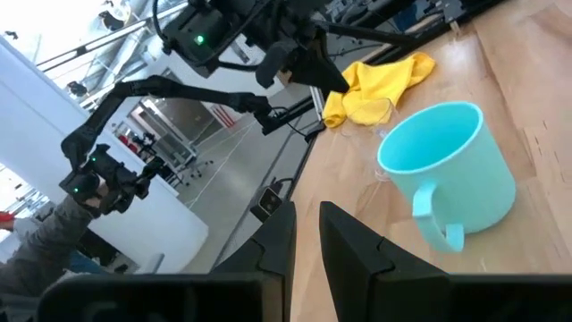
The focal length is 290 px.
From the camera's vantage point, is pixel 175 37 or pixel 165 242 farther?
pixel 165 242

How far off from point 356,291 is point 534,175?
0.277 m

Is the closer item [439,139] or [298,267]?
[439,139]

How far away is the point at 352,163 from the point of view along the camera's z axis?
472mm

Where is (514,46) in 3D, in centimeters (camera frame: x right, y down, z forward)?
(33.2, -16.7, 41.2)

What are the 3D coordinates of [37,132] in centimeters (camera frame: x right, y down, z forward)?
(-169.3, -20.7, 197.6)

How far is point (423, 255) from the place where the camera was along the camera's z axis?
27.0 centimetres

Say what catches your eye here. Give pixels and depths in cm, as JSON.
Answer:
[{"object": "cyan mug", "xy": [448, 170], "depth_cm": 21.0}]

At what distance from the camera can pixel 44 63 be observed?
3.241 meters

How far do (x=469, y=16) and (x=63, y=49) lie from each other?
4258mm

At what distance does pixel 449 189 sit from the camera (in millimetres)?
218

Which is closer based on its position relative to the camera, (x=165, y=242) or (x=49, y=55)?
(x=165, y=242)

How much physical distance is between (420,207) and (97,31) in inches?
180.11

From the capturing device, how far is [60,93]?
2196 millimetres

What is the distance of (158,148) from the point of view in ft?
14.356

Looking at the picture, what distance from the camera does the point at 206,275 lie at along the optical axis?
0.036 meters

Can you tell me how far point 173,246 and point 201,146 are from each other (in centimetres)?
232.1

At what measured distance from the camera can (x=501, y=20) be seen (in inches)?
19.27
